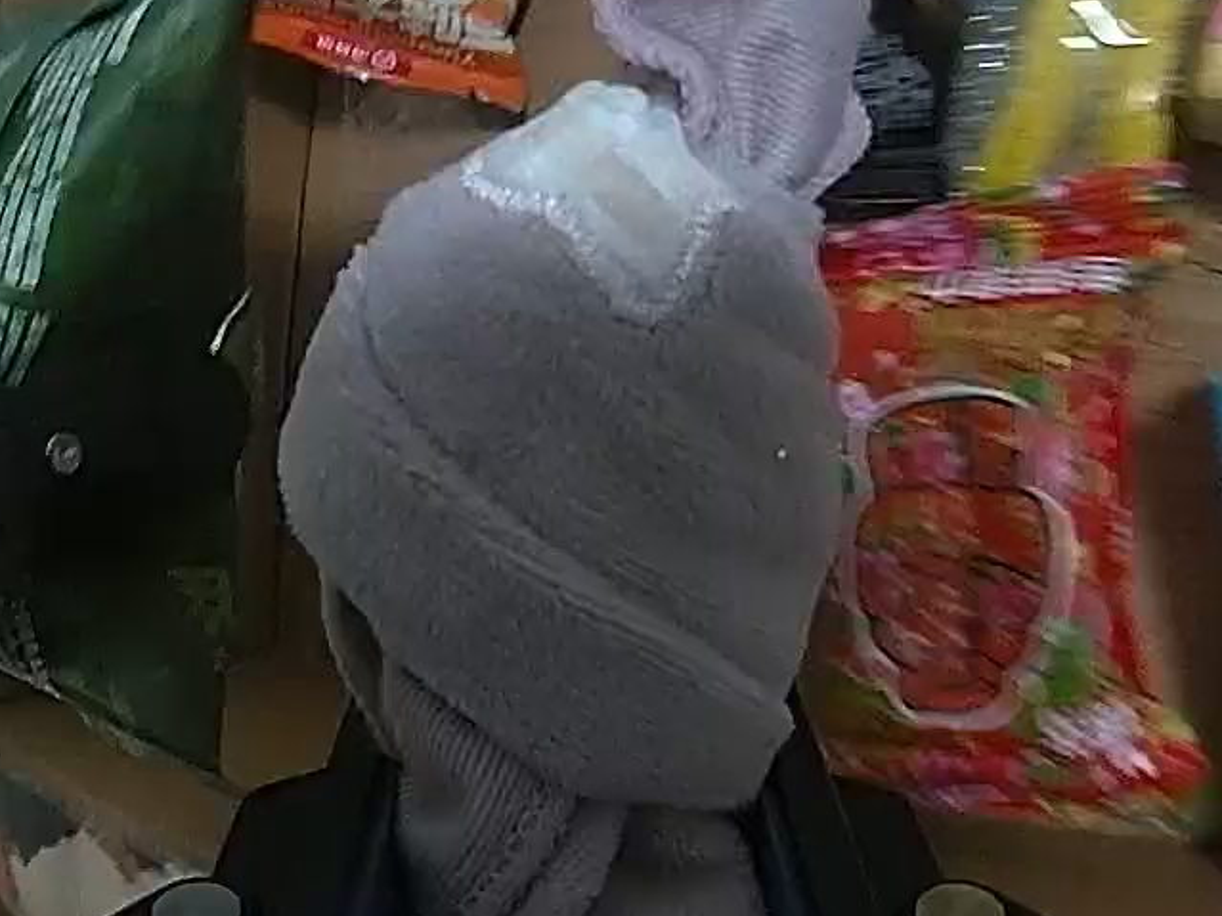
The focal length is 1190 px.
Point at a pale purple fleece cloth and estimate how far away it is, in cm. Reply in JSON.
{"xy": [565, 436], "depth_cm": 8.7}
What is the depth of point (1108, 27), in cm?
18.4
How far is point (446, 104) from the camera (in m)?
0.267
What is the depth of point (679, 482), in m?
0.088
